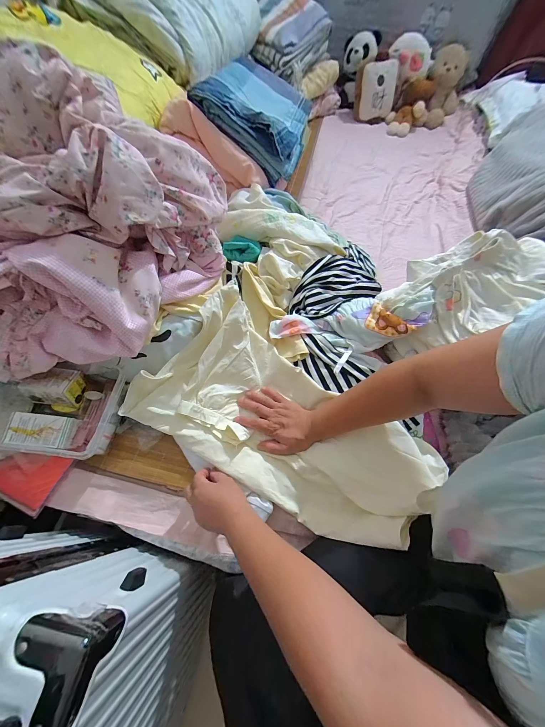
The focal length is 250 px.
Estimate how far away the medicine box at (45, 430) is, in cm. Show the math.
Edges: (6, 428), (75, 434)
True span ≈ 11.3 cm
Apparent span = √((75 - 6)² + (434 - 428)²) = 69 px
Distance from the camera = focal length · true span / apparent span = 250 · 11.3 / 69 = 40.9 cm
